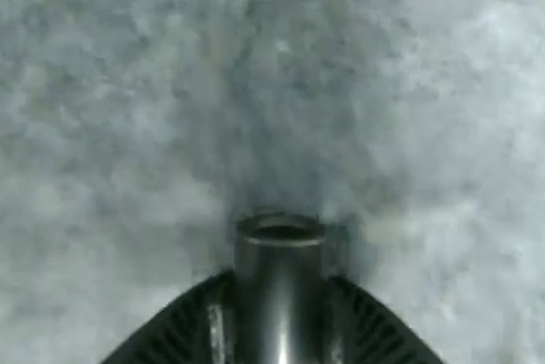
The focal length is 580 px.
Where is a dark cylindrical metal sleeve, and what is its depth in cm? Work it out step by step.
Location: (282, 299)
Opposite edges: (236, 315), (324, 316)
Size in the image = √((324 − 236)² + (316 − 315)²) = 88 px
Physical size ≈ 1.7 cm
Distance from the camera = focal length × physical size ÷ size in the image = 580 × 1.7 ÷ 88 = 11.2 cm
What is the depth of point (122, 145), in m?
0.115
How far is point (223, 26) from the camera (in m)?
0.109
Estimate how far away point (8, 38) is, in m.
0.110
